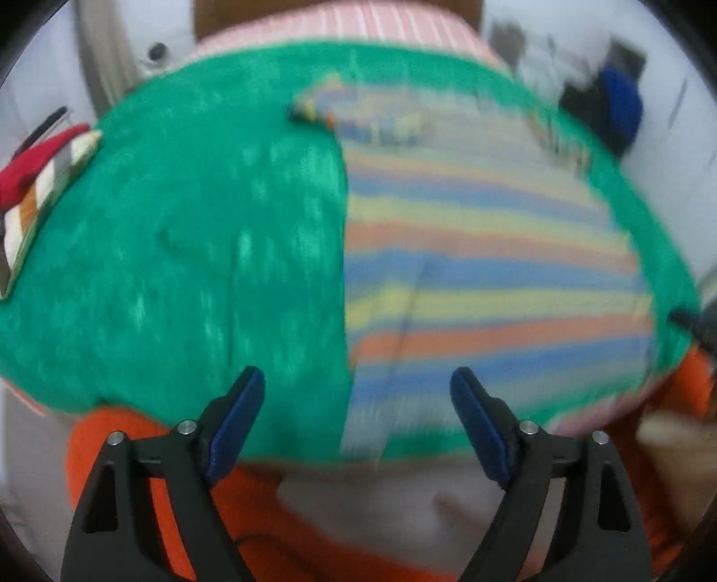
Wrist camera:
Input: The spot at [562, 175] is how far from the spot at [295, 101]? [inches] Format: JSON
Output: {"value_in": 16.9}
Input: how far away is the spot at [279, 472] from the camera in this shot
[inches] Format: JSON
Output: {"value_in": 6.0}
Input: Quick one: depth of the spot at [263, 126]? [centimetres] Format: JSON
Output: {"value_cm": 30.3}
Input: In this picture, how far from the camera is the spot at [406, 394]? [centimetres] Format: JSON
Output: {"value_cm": 16.2}
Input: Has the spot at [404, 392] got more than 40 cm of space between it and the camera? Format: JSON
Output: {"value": false}
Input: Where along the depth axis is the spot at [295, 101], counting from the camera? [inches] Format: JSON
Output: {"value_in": 13.7}
